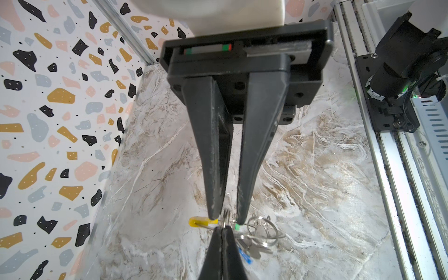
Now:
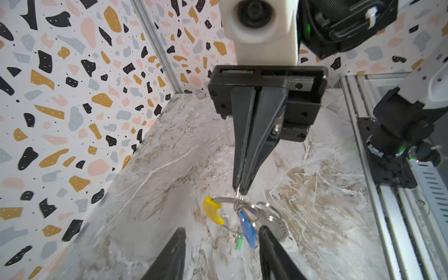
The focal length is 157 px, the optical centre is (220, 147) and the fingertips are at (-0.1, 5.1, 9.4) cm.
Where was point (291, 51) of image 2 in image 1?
[275, 5]
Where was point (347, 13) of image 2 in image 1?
out of view
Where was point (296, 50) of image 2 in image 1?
[283, 4]
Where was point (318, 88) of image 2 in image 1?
[318, 57]
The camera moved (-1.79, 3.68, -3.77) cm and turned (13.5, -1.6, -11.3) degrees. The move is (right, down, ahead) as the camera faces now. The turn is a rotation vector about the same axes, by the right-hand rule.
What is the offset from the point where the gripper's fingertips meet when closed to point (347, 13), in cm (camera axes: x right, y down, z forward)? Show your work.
Match in image 1: out of view, so can't triangulate
Depth ≈ 15.5 cm
Right of the camera ≈ 12.5 cm
Down from the camera ≈ -12.4 cm
Offset = (right, down, depth) - fingertips = (12.5, -12.4, 15.5) - (-0.1, 5.1, 9.4) = (12.6, -17.5, 6.1) cm
If I closed now, would that point be between the fingertips? no
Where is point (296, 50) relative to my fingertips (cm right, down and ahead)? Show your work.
Match in image 1: (283, 4)
Lens distortion: small
Corrected for the turn = (283, 4) rotated by (-13.5, 1.6, 11.3) degrees = (298, 72)
Shift in y = 72 - 50 = 22 px
Pixels from centre = 72 - 147 = -75 px
Depth = (focal length × move down - pixels from centre × move ahead) / shift = (157 × 3.68 - (-75) × (-3.77)) / 22 = (577.76 - 282.75) / 22 = 295.01 / 22 = 13.4 cm
Right of the camera ≈ 6.5 cm
Down from the camera ≈ -7.8 cm
Offset = (right, down, depth) - fingertips = (6.5, -7.8, 13.4) - (-0.1, 5.1, 9.4) = (6.6, -12.9, 4.0) cm
If I closed now, would that point be between the fingertips? no
